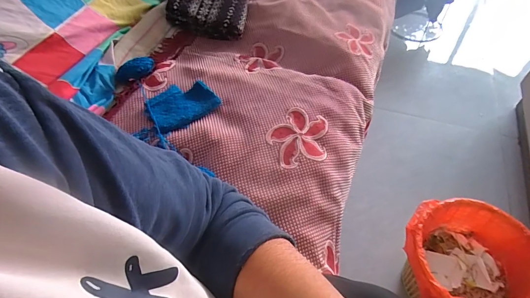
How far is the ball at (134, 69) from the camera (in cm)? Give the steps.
Endpoints: (114, 75), (154, 65)
Actual size ≈ 10.1 cm
Size in the image = sqrt((154 - 114)^2 + (75 - 65)^2) = 41 px
Focal length ≈ 310 px
Distance from the camera = focal length * actual size / size in the image = 310 * 10.1 / 41 = 76.4 cm
